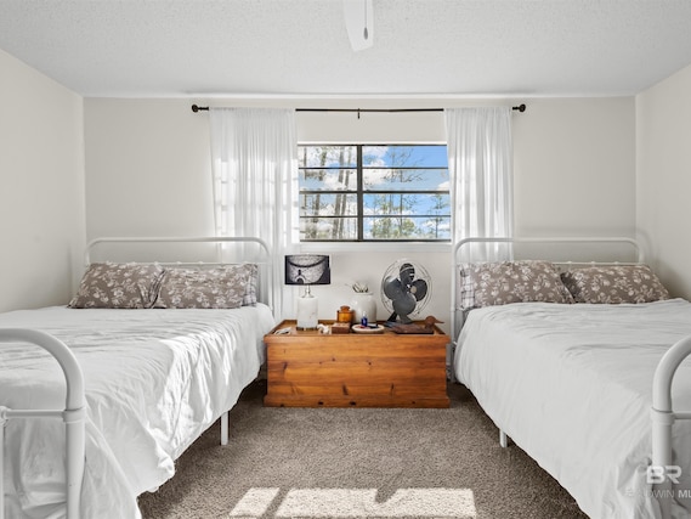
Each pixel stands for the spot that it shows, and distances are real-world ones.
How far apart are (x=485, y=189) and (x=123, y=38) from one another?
2.55m

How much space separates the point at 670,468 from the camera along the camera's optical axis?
1.12 m

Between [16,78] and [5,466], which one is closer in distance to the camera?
[5,466]

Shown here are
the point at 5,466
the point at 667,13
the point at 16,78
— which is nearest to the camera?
the point at 5,466

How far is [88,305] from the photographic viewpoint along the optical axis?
122 inches

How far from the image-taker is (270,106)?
3.79m

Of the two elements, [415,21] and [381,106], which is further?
[381,106]

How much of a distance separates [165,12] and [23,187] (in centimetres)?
150

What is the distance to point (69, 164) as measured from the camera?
3.59 meters

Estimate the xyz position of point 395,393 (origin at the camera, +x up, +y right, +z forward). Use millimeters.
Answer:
(-805, 300, 3036)

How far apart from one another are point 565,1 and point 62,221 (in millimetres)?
3376

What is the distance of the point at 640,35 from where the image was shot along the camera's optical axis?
278 cm

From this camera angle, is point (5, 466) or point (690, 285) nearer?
point (5, 466)

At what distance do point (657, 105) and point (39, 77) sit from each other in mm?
4209

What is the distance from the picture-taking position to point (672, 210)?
3.44 metres

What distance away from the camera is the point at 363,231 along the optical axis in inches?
154

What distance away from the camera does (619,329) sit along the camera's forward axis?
215 centimetres

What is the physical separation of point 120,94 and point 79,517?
3315mm

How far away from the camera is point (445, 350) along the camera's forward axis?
10.1 ft

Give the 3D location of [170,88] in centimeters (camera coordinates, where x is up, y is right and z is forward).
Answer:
(122, -125, 356)

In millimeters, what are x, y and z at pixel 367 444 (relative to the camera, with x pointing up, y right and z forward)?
(-906, 107, 2468)

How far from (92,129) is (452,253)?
9.29ft

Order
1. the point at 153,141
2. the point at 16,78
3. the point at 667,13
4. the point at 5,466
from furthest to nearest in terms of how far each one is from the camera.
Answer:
the point at 153,141
the point at 16,78
the point at 667,13
the point at 5,466
